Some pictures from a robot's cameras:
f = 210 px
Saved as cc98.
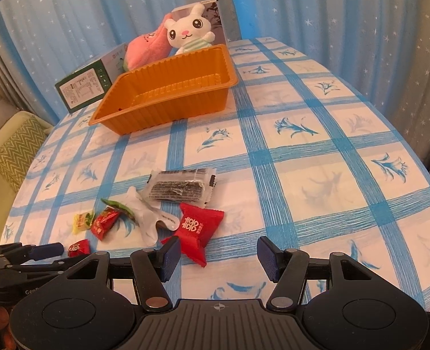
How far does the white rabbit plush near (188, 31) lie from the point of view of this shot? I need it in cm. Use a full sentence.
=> The distance from the camera to the white rabbit plush near (188, 31) is 46.4 centimeters.
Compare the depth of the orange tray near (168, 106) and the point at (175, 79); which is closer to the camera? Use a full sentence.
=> Of the orange tray near (168, 106) and the point at (175, 79), the one in front from the camera's view is the orange tray near (168, 106).
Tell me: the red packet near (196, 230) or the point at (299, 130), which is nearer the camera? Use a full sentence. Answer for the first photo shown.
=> The red packet near (196, 230) and the point at (299, 130) differ in depth, and the closer of them is the red packet near (196, 230).
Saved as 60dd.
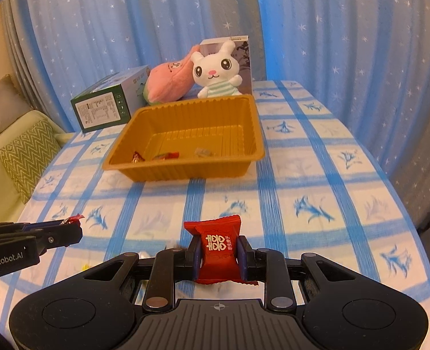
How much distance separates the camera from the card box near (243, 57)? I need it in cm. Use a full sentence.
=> The card box near (243, 57) is at a depth of 52.2 centimeters.
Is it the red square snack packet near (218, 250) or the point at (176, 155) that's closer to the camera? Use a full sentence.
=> Looking at the red square snack packet near (218, 250) and the point at (176, 155), the camera sits closer to the red square snack packet near (218, 250).
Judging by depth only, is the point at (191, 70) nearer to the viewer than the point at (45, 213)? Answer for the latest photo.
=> No
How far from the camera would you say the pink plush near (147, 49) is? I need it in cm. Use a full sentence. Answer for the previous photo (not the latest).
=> The estimated depth of the pink plush near (147, 49) from the camera is 55.2 centimeters.
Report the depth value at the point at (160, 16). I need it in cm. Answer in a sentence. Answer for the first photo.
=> The camera's distance to the point at (160, 16) comes out to 69.8 centimeters.
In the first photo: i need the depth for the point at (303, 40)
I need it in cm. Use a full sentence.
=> The camera sees the point at (303, 40) at a depth of 66.0 centimeters.
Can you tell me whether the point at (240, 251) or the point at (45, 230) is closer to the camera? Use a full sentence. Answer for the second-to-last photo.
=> In the depth comparison of the point at (240, 251) and the point at (45, 230), the closer one is the point at (240, 251).
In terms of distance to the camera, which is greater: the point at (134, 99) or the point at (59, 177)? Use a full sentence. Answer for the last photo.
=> Depth comparison of the point at (134, 99) and the point at (59, 177): the farther is the point at (134, 99).
